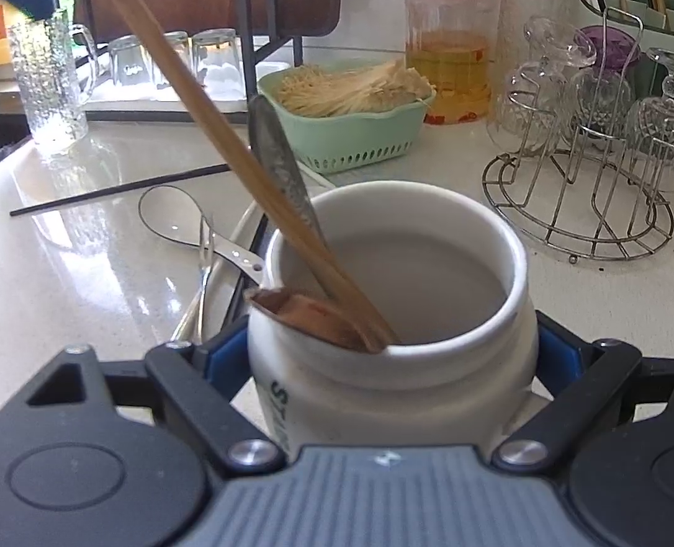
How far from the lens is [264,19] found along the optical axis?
453mm

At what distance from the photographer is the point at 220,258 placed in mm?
300

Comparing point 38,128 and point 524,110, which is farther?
point 38,128

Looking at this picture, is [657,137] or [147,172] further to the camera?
[147,172]

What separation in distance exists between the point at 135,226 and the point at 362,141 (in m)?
0.20

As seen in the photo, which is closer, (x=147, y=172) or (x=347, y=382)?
(x=347, y=382)

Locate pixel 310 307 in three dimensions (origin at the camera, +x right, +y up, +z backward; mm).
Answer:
(-5, -7, -89)

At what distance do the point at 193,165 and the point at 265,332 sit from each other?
0.34m

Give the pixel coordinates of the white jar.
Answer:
(397, 319)

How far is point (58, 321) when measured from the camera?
263 mm

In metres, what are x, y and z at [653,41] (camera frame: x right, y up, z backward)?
(0.294, 0.210, -0.312)

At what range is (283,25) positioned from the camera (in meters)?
0.45

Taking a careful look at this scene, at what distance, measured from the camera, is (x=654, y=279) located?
266 mm

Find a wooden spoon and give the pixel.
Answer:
(209, 124)

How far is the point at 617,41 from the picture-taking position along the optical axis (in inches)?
10.60

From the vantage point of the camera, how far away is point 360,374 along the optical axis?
0.09 meters

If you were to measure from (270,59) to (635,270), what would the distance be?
1.701ft

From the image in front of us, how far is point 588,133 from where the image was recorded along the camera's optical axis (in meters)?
0.33

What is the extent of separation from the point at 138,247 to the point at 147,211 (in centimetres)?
4.7
